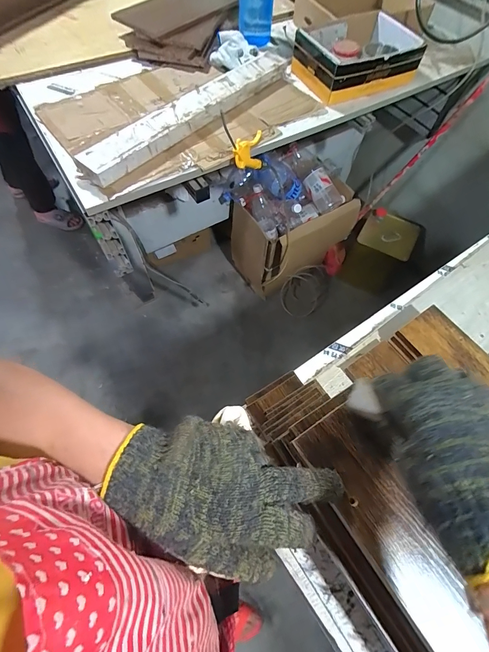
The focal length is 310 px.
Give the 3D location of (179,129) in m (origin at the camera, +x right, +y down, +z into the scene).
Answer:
(-0.156, -0.471, 0.748)

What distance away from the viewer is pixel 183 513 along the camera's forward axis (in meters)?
0.213

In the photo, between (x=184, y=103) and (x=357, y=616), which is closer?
(x=357, y=616)

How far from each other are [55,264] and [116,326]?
604 millimetres

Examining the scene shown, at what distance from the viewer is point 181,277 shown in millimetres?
1666

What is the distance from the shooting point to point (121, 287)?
169.0 centimetres

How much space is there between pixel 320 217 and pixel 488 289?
2.502ft

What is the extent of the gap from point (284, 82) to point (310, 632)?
1.728m

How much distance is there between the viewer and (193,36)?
38.13 inches

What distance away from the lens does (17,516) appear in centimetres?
16.1

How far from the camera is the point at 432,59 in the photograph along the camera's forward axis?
1008 millimetres

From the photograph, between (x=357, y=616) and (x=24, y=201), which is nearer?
(x=357, y=616)

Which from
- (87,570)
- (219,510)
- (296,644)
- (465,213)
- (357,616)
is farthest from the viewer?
(465,213)

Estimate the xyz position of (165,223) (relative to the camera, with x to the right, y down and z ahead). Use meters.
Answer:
(-0.317, -0.412, 1.254)

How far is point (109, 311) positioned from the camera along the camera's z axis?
5.167 ft

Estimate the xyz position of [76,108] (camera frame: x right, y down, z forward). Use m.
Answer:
(-0.450, -0.581, 0.835)

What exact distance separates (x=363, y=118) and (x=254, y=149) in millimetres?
438

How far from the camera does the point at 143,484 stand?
221mm

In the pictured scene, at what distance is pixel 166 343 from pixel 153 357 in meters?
0.088

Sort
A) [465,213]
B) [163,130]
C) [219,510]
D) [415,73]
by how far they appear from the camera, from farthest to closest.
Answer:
1. [465,213]
2. [415,73]
3. [163,130]
4. [219,510]

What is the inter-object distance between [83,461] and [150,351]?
4.284 ft

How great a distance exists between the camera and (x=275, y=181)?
1.159m

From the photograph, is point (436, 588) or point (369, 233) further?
point (369, 233)
